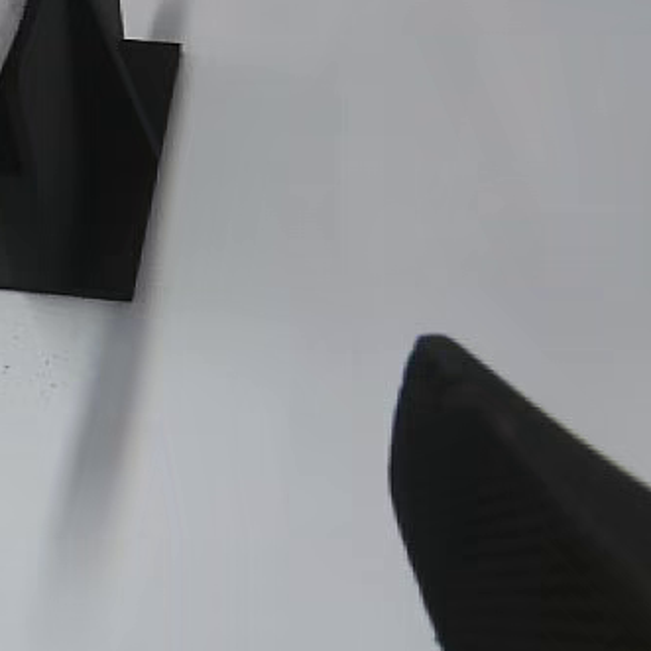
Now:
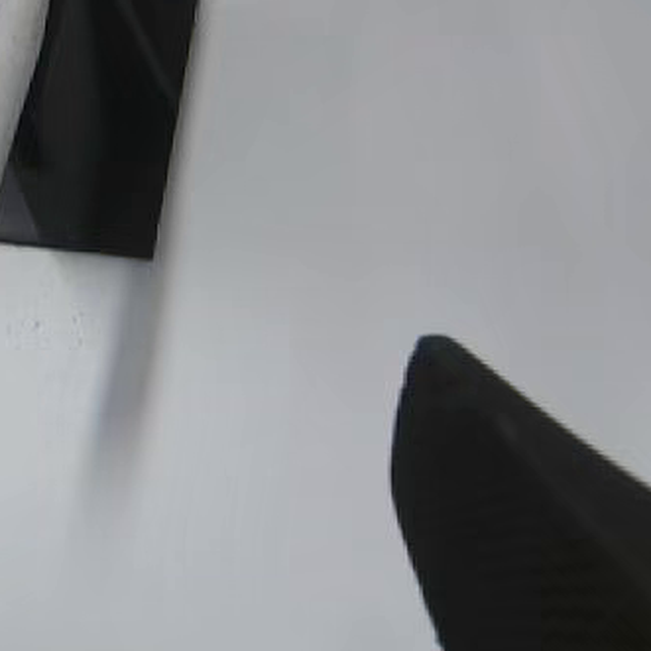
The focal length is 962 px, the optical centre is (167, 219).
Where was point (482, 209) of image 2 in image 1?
[479, 251]
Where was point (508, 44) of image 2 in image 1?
[493, 102]
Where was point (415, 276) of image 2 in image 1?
[413, 315]
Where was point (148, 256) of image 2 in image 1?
[127, 299]
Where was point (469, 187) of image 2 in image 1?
[463, 231]
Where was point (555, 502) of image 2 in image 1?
on the gripper
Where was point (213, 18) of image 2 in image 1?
[193, 77]
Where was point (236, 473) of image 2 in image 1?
[225, 520]
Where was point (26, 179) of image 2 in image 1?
[0, 190]
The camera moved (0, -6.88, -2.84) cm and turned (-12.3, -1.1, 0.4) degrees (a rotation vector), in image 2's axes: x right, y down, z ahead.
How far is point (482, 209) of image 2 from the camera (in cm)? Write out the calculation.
Same point in image 1: (479, 251)
Lens distortion: small
Corrected for the turn = (479, 251) rotated by (12.3, 1.1, -0.4) degrees = (504, 40)
Parallax in y = 40 - 209 = -169 px
Pixels from centre = 40 - 219 = -179 px
Depth = (focal length × move down - pixels from centre × move ahead) / parallax = (962 × (-6.88) - (-179) × (-2.84)) / (-169) = (-6618.56 - 508.36) / (-169) = -7126.92 / (-169) = 42.2 cm
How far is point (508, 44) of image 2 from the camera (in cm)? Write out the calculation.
Same point in image 1: (493, 102)
Lens distortion: small
Corrected for the turn = (493, 102) rotated by (12.3, 1.1, -0.4) degrees = (530, -121)
Parallax in y = -121 - 44 = -165 px
Pixels from centre = -121 - 219 = -340 px
Depth = (focal length × move down - pixels from centre × move ahead) / parallax = (962 × (-6.88) - (-340) × (-2.84)) / (-165) = (-6618.56 - 965.6) / (-165) = -7584.16 / (-165) = 46.0 cm
